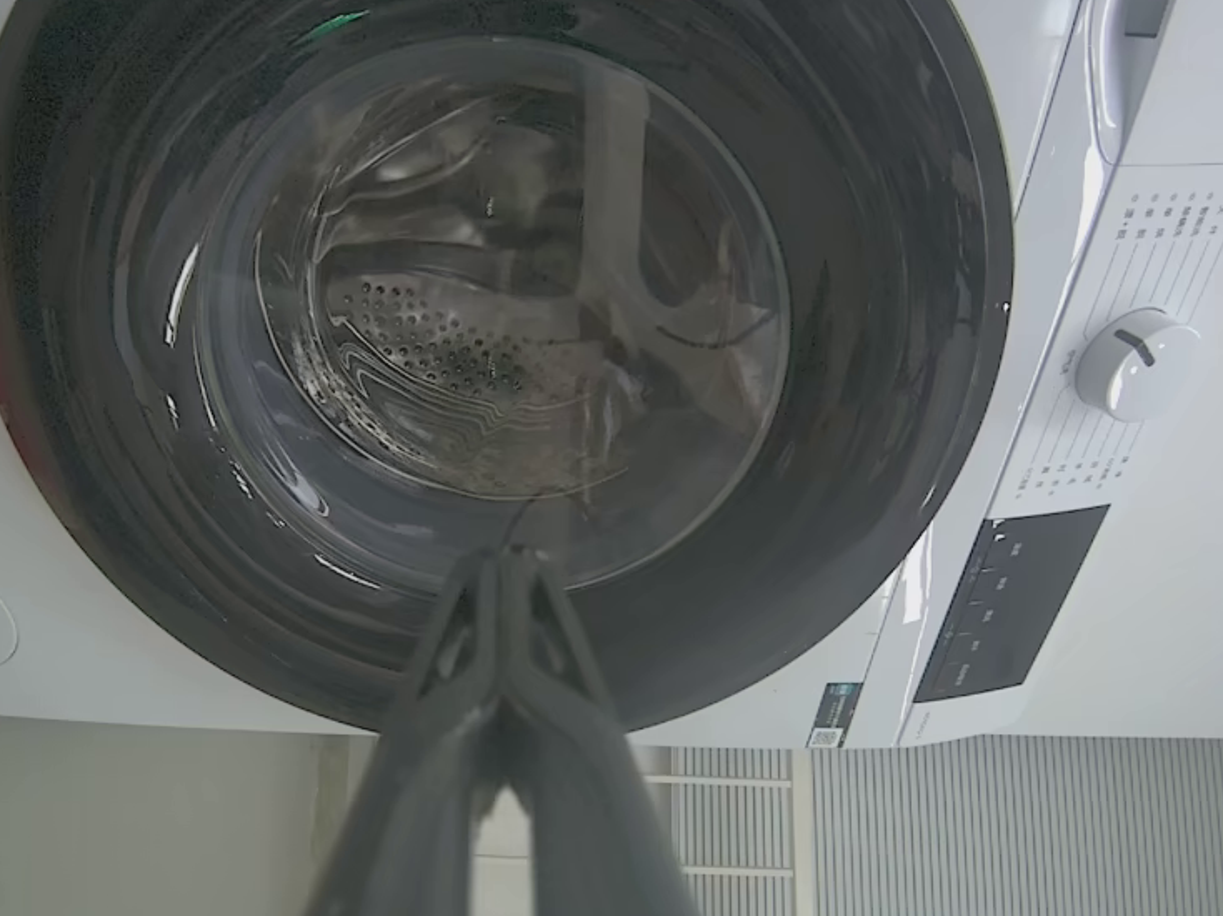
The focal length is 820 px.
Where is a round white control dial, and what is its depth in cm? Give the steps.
Pixel: (1140, 358)
Opposite edges: (1109, 413), (1165, 313)
Apparent span = √((1165 − 1109)² + (413 − 313)²) = 115 px
Physical span ≈ 5.5 cm
Depth = focal length × physical span / apparent span = 820 × 5.5 / 115 = 39.2 cm
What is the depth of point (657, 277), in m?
0.44
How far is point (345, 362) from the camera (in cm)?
49.6
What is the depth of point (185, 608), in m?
0.49
